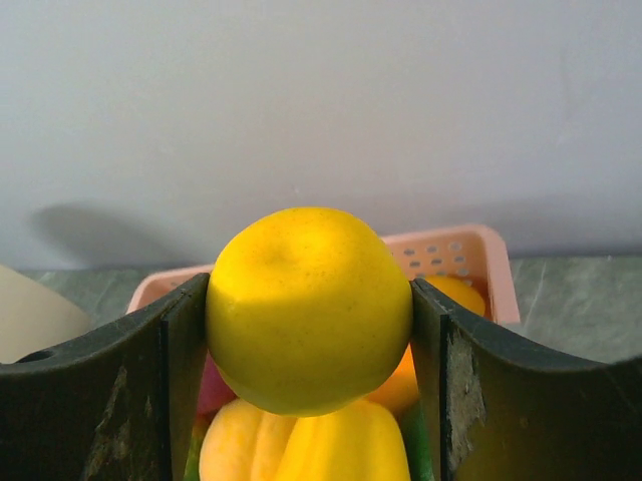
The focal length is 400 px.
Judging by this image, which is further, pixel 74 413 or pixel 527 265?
pixel 527 265

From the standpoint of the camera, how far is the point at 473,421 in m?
0.086

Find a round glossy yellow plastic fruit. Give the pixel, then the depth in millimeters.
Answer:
(308, 301), 111 millimeters

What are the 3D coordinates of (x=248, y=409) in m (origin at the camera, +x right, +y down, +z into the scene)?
(-0.051, 0.108, 0.247)

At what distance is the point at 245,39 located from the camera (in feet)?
0.664

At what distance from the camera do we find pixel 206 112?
0.251 metres

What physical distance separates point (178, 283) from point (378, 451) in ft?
0.752

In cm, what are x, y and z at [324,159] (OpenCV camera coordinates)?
(-0.3, -5.2, 26.4)

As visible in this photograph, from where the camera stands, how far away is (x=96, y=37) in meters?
0.220

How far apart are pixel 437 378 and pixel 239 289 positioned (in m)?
0.061

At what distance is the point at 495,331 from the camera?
0.091 metres

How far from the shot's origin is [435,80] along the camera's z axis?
0.656 feet

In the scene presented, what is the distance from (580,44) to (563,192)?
9.8 centimetres

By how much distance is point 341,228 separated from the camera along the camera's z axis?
0.432 feet

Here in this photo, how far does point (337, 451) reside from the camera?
18.0cm

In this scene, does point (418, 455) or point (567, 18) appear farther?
point (418, 455)

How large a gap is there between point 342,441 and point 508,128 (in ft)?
0.599

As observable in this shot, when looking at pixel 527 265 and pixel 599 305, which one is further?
pixel 527 265
